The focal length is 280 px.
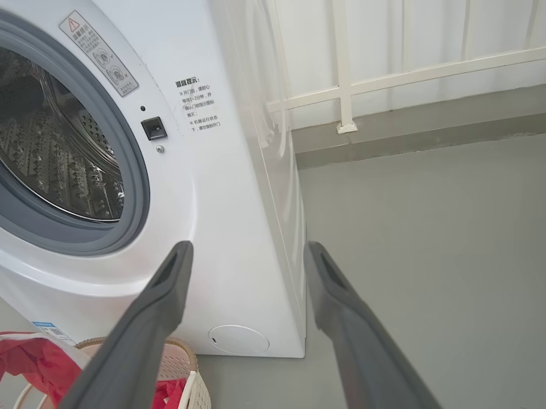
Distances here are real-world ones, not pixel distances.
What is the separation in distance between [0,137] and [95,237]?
24.0 centimetres

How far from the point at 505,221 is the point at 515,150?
339 millimetres

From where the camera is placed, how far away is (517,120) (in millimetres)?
880

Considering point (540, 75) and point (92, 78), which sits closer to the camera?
point (92, 78)

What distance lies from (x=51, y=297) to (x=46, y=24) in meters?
0.442

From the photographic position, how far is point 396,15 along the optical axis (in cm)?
82.7

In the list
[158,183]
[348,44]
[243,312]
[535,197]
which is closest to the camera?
[158,183]

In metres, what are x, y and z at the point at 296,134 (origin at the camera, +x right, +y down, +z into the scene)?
(0.086, -0.263, 1.057)

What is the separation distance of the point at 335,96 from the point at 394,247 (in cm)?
53.3

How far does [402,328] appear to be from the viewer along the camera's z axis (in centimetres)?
50.5

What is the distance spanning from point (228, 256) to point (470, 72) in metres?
1.063

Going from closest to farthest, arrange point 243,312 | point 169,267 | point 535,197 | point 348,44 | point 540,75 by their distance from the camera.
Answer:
point 169,267 → point 243,312 → point 535,197 → point 348,44 → point 540,75

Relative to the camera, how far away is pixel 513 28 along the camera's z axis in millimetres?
842

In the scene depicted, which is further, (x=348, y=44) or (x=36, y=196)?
(x=348, y=44)

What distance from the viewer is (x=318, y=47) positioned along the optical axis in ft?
2.860

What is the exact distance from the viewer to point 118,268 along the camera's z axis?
403 millimetres

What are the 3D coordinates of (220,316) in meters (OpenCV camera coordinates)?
(-0.079, 0.170, 0.417)

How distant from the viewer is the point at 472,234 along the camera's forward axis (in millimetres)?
647

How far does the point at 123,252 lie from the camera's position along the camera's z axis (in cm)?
38.2

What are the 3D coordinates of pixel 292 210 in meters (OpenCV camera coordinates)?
(0.034, 0.010, 0.503)

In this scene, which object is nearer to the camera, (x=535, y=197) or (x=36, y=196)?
(x=36, y=196)

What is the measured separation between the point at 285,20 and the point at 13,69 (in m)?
0.716

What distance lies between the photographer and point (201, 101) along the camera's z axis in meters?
0.230
